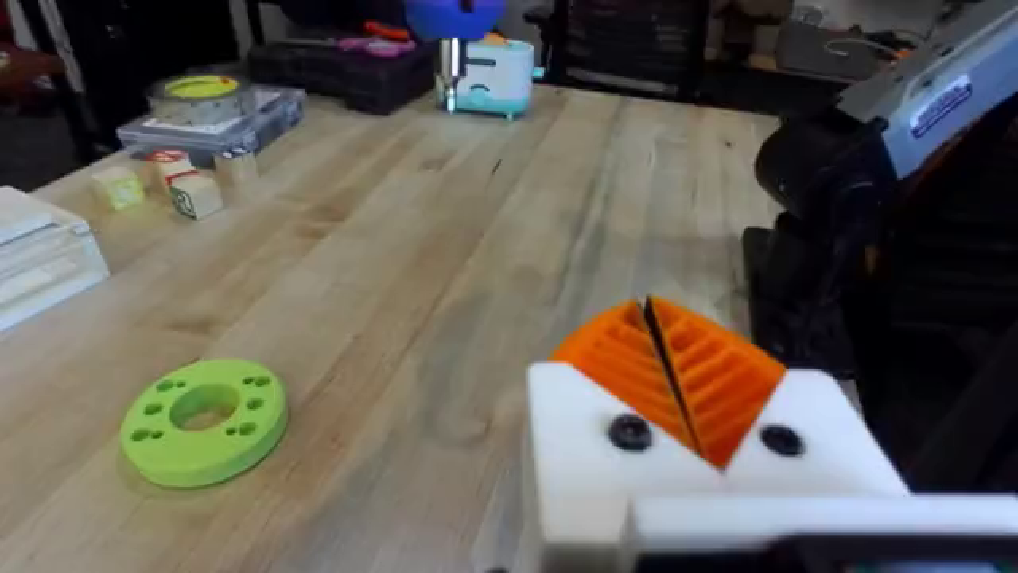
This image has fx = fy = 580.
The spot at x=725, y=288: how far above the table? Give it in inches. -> Relative to the table, the height of the spot at x=725, y=288 is 0.0 inches.
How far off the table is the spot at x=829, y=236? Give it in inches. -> The spot at x=829, y=236 is 3.4 inches above the table.
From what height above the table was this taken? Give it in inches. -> The lens's height over the table is 11.3 inches.
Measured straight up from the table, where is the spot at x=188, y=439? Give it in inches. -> Measured up from the table, the spot at x=188, y=439 is at 0.8 inches.
